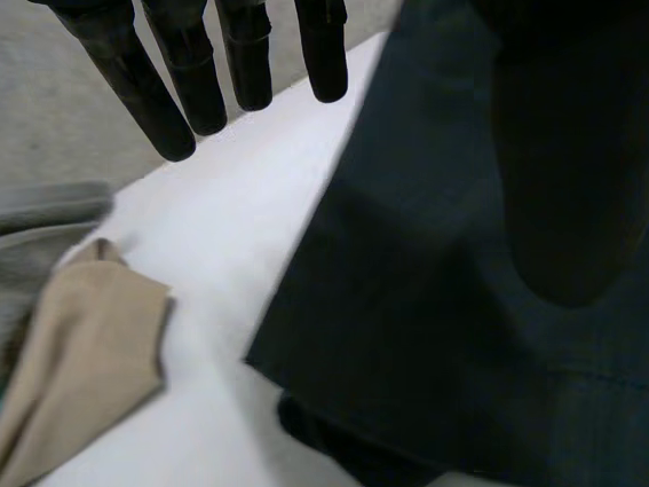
> Which is the more faraway one, the spot at x=4, y=16 or the tan cloth at x=77, y=360?
The spot at x=4, y=16.
> Is the spot at x=86, y=345 farther from the camera than the spot at x=37, y=219, or is it the other way around?
The spot at x=37, y=219.
> What's the camera depth reading for the grey cloth at x=7, y=257?
0.336 meters.
> Which is nearer to the camera, would you say: the spot at x=100, y=317 or the spot at x=57, y=22?
The spot at x=100, y=317.
> In this picture, how far from the camera is the spot at x=99, y=471?
0.229 meters.
